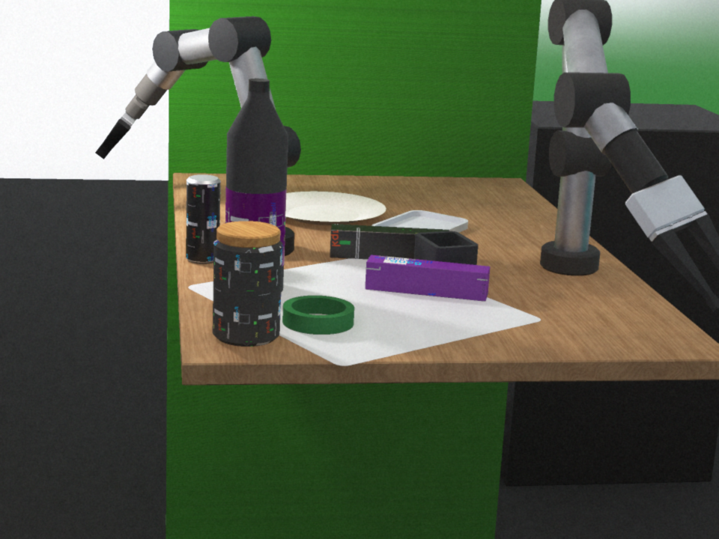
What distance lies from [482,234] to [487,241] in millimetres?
45

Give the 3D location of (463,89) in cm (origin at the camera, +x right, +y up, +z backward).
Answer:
(21.7, 37.5, -267.6)

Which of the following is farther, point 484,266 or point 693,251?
point 693,251

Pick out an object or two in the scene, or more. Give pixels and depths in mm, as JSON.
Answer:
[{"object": "can", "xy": [202, 217], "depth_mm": 1998}]

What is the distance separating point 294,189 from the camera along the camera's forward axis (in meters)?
2.54

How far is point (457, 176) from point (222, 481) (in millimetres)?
852

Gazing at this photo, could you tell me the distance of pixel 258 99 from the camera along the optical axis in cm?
182.0

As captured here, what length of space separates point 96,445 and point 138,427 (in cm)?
15.7

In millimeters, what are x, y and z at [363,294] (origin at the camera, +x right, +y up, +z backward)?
(6, -37, -1913)

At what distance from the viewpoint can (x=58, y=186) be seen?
6150 millimetres

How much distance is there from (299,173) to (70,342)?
1713 mm

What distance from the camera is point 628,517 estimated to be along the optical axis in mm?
3146

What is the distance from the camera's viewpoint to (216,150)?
2.64 metres

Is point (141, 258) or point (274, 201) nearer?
point (274, 201)

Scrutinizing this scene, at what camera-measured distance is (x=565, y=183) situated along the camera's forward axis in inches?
80.61

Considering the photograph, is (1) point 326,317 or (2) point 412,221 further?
(2) point 412,221

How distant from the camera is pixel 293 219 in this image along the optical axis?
2317 mm

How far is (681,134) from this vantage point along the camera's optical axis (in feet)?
10.06
